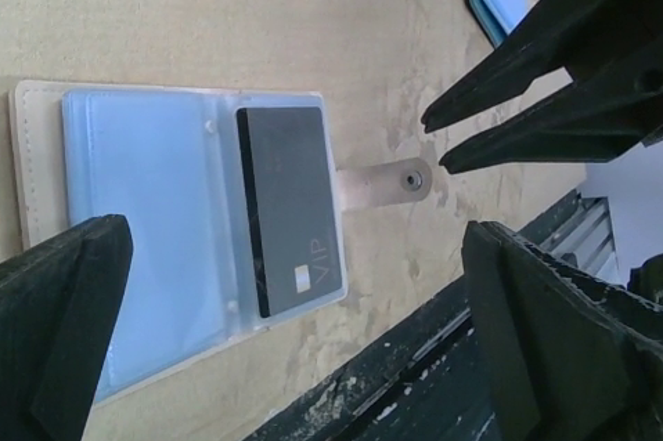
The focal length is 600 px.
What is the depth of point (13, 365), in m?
0.092
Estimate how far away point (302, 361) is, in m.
0.274
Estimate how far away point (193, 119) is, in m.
0.223
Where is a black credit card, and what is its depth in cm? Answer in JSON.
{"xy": [281, 133], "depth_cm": 26.2}
